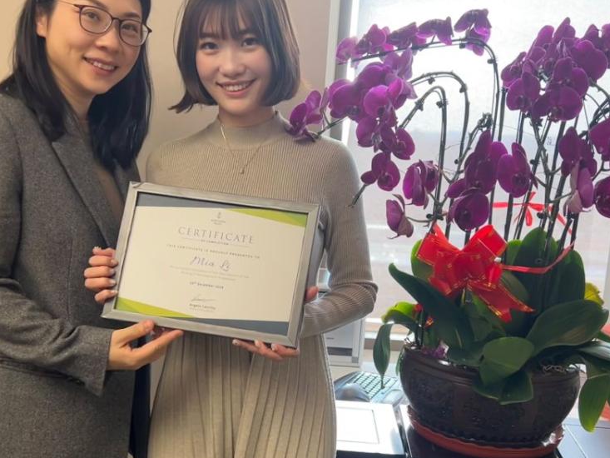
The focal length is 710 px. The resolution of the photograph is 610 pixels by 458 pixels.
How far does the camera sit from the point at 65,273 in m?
1.11

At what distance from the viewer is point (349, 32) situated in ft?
5.89

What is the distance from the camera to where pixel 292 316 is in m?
1.05

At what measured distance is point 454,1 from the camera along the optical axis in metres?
1.78

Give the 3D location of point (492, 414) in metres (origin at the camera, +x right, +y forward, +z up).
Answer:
(0.32, 1.23, -0.32)

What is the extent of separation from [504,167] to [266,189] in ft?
1.26

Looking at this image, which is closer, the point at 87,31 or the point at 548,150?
the point at 87,31

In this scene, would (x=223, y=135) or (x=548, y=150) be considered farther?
(x=548, y=150)

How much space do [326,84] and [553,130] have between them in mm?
565

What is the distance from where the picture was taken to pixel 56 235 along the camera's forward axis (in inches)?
43.1

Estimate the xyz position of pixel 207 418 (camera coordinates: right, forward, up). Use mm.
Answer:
(-160, 1149, -311)

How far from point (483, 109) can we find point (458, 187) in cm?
77

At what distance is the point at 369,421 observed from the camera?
4.89 ft

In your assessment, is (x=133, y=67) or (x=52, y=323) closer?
(x=52, y=323)

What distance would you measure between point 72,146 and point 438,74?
2.00 feet

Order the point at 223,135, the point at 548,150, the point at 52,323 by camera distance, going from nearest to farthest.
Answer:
the point at 52,323 < the point at 223,135 < the point at 548,150

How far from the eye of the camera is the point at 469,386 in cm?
122

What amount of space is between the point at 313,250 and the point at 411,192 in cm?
18

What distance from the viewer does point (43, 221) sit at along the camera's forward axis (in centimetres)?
109

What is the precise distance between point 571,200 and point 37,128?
814 mm

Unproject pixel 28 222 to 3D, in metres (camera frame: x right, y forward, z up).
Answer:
(-0.43, 1.09, 0.01)

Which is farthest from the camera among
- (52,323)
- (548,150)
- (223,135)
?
(548,150)

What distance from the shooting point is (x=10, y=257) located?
42.5 inches
